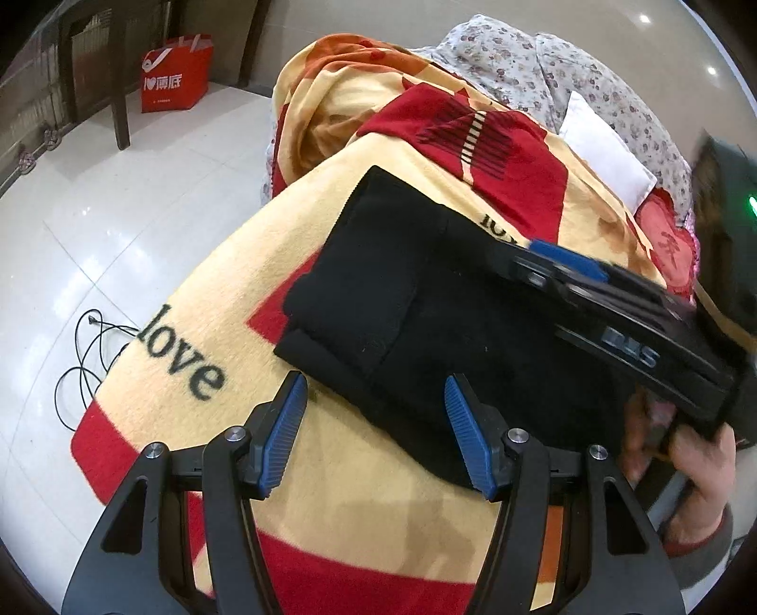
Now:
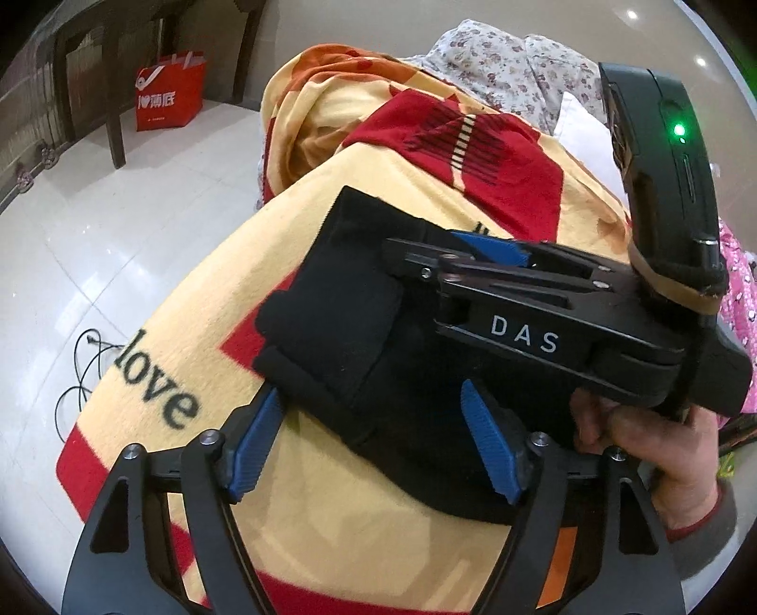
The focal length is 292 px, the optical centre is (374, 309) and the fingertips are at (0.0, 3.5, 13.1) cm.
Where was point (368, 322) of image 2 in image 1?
[387, 301]
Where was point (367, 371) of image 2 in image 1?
[385, 352]
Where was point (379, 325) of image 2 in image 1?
[397, 309]
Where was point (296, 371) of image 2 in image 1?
[319, 350]
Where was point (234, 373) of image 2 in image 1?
[260, 347]
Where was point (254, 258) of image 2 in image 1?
[278, 239]
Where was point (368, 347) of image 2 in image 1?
[387, 328]
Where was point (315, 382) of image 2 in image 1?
[337, 361]
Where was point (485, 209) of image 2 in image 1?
[491, 203]
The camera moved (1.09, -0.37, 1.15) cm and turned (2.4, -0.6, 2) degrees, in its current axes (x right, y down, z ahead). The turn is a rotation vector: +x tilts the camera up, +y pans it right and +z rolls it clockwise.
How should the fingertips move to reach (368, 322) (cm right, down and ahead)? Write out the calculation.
Same point in image 1: (387, 301)
Lens distortion: small
With the camera's turn undone = (387, 301) rotated by (-2.4, 0.6, -2) degrees = (390, 313)
Shift in x = 390 - 368 = 22 px
Pixels from centre = 390 - 374 = 16 px
Depth = (focal length * move right - pixels from centre * move ahead) / shift = (292 * 1.09 - 16 * 1.15) / 22 = (318.28 - 18.4) / 22 = 299.88 / 22 = 13.6 cm
Right of the camera = (x - centre x) * depth / focal length = (368 - 374) * 13.6 / 292 = -0.3 cm
Down from the camera = (y - centre y) * depth / focal length = (322 - 309) * 13.6 / 292 = 0.6 cm
Offset = (right, down, depth) - fingertips = (-0.3, 0.6, 13.6) - (0.0, 3.5, 13.1) = (-0.3, -2.9, 0.5) cm
Is that point where the fingertips would close? no
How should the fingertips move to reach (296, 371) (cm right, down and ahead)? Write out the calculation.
Same point in image 1: (319, 350)
Lens distortion: too large to triangulate
Depth ≈ 11.2 cm
Right of the camera = (x - centre x) * depth / focal length = (296 - 374) * 11.2 / 292 = -3.0 cm
Down from the camera = (y - centre y) * depth / focal length = (371 - 309) * 11.2 / 292 = 2.4 cm
Offset = (right, down, depth) - fingertips = (-3.0, 2.4, 11.2) - (0.0, 3.5, 13.1) = (-3.0, -1.1, -1.9) cm
Is that point where the fingertips would close? maybe
